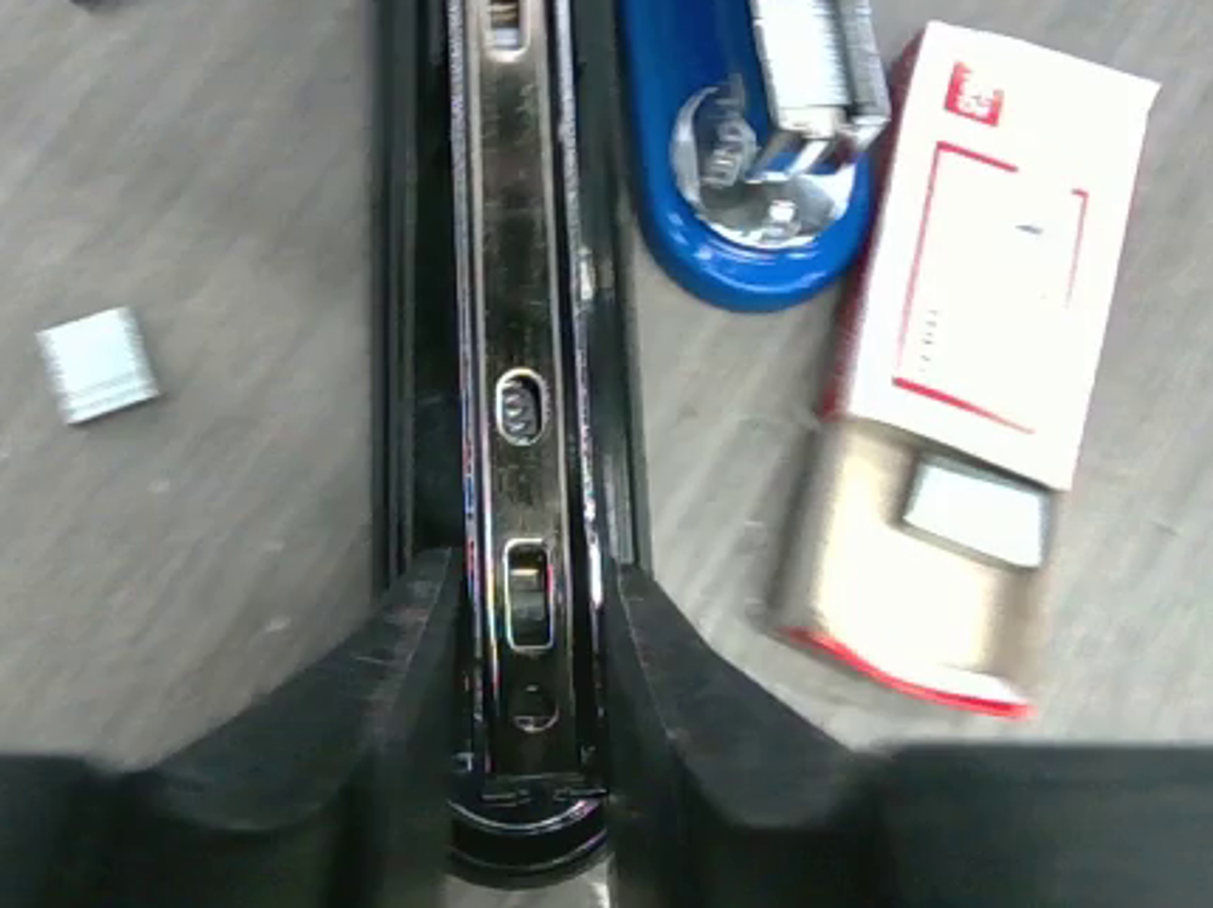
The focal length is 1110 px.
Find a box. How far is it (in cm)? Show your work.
Location: (957, 396)
Opposite edges: (896, 685), (1027, 44)
Apparent size = √((1027 - 896)² + (685 - 44)²) = 654 px
Physical size ≈ 10.3 cm
Distance = focal length × physical size / apparent size = 1110 × 10.3 / 654 = 17.5 cm
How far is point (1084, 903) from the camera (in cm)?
3.1
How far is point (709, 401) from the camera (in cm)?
17.4
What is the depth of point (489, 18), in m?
0.149
